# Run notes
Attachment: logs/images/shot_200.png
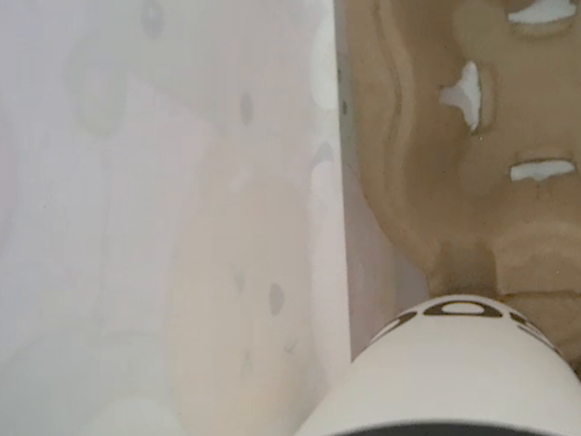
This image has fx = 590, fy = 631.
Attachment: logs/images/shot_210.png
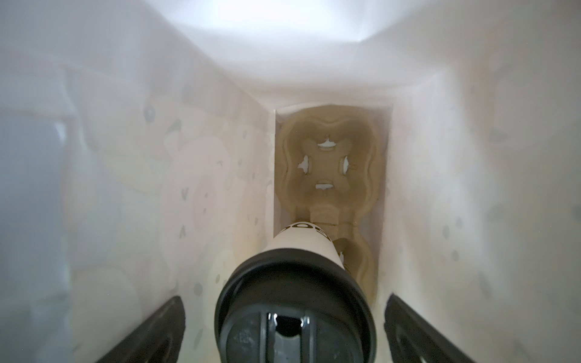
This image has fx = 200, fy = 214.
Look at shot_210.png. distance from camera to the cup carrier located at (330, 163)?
206 mm

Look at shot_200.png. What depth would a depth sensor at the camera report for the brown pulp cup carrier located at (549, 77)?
168 mm

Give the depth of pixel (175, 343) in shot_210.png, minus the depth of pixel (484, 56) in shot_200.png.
-89 mm

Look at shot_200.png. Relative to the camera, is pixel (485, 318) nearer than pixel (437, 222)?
yes

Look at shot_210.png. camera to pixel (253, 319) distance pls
79 mm

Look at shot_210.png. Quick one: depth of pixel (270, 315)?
78 mm

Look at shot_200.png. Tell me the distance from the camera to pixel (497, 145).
174 mm

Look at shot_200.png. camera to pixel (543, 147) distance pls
168 mm

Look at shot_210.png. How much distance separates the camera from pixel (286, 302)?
79 mm

